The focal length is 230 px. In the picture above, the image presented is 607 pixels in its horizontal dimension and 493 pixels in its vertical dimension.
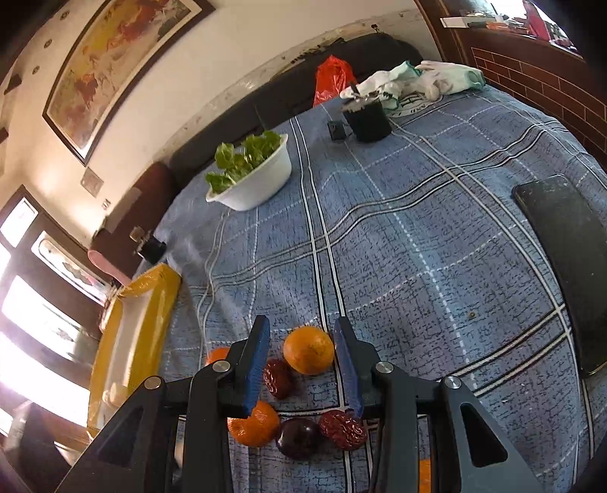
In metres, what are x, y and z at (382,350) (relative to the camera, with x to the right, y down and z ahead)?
(0.053, 0.056, 0.133)

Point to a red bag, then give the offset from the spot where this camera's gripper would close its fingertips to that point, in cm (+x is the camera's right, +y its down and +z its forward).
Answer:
[333, 77], offset (13.4, -77.9, 58.7)

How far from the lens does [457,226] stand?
0.15 metres

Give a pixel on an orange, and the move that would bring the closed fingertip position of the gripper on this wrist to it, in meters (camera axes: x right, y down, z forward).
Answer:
(309,350), offset (0.005, 0.017, 0.005)

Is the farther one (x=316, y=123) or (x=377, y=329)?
(x=316, y=123)

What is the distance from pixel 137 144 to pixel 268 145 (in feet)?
6.37

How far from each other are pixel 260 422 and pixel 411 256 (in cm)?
15.3

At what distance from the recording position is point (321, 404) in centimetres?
13.4

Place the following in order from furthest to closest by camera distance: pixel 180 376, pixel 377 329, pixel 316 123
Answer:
1. pixel 316 123
2. pixel 180 376
3. pixel 377 329

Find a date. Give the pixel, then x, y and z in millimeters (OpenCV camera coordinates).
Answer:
(278, 379), at (-15, 82, 148)

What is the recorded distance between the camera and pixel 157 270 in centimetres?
32.9

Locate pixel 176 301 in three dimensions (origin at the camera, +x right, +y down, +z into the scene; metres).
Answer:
(-0.185, 0.059, 0.312)

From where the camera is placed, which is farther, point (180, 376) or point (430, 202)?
point (180, 376)

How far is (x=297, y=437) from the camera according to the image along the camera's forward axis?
0.359 feet

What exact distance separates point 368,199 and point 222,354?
190mm

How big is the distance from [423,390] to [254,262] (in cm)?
21.7

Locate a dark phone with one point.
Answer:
[561,257]

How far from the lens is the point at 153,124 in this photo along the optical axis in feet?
4.40

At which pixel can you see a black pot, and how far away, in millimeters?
(367, 117), 253 millimeters

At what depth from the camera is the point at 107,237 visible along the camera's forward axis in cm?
104.7

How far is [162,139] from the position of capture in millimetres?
1458

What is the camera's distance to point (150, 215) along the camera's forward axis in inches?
53.78

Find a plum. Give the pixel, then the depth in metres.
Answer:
(297, 438), 0.109 metres
